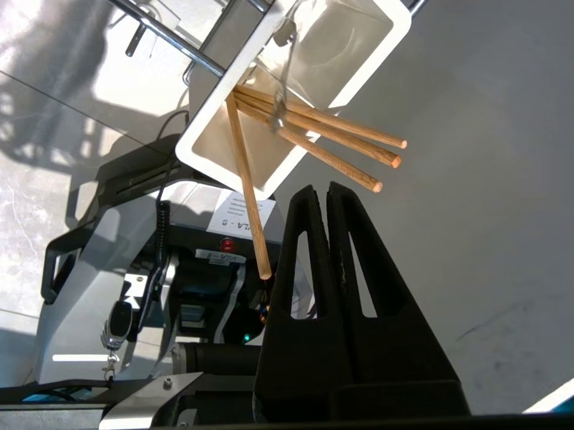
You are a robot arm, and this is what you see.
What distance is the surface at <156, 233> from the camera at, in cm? Roughly 68 centimeters.
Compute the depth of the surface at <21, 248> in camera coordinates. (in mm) That's 923 millimeters.
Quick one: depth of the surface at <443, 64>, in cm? The camera is 29 centimeters from the surface at <443, 64>.
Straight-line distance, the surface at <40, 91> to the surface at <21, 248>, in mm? It comes to 402 millimeters.
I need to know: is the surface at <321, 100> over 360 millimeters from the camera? No
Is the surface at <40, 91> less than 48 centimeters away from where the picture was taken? No
